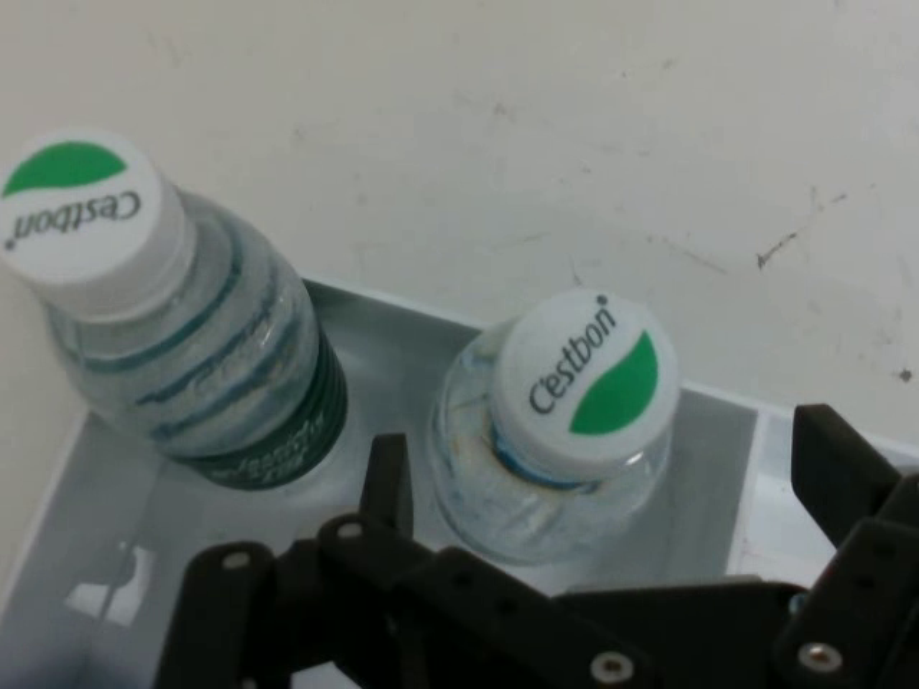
**Question:** Measure the width of the white-and-green cap located at 585,388 from the image. Tell me briefly.
**Answer:** Close to 1.3 inches.

**Question:** How far away from the viewer does the bottle located at 190,340 sit? Tell me briefly.
**Answer:** Maybe 7.3 inches.

